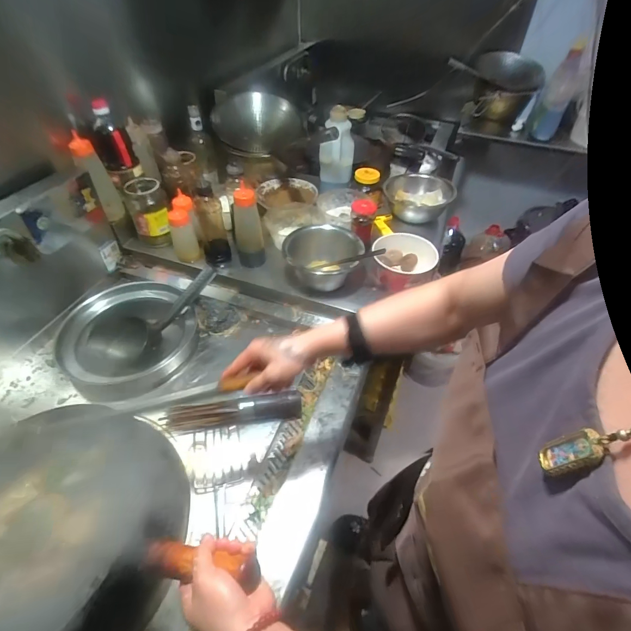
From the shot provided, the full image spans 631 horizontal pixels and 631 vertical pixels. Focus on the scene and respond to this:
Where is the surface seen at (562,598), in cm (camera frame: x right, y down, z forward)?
(13.0, 14.8, 19.1)

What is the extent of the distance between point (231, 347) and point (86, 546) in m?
0.468

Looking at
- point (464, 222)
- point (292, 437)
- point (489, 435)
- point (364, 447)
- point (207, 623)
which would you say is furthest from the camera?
point (464, 222)

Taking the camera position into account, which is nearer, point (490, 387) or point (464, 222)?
point (490, 387)

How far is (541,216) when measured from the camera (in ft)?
6.109

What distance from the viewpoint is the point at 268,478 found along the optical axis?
0.698 meters

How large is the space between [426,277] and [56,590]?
2.869 ft

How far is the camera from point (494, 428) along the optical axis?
0.279 m

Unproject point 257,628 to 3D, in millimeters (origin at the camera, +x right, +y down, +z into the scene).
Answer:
(-52, 280, 329)

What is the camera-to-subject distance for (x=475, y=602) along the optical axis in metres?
0.247

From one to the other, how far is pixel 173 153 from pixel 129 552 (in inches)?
36.31

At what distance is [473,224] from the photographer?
1864mm

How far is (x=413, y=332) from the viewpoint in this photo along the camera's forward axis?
47.4 cm

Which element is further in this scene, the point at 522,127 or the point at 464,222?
the point at 464,222

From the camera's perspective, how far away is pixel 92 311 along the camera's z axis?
89.8 cm

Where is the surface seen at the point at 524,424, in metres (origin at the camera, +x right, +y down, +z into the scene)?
(0.147, 0.077, 0.255)

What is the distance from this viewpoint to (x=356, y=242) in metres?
0.901

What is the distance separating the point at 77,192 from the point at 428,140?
159.5 centimetres

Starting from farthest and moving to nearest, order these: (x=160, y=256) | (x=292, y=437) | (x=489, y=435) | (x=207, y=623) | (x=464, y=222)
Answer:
(x=464, y=222)
(x=160, y=256)
(x=292, y=437)
(x=207, y=623)
(x=489, y=435)

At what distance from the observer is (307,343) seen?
0.504m

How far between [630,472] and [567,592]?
71mm

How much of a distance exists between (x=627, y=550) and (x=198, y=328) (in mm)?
907

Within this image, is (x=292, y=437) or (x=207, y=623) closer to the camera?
(x=207, y=623)
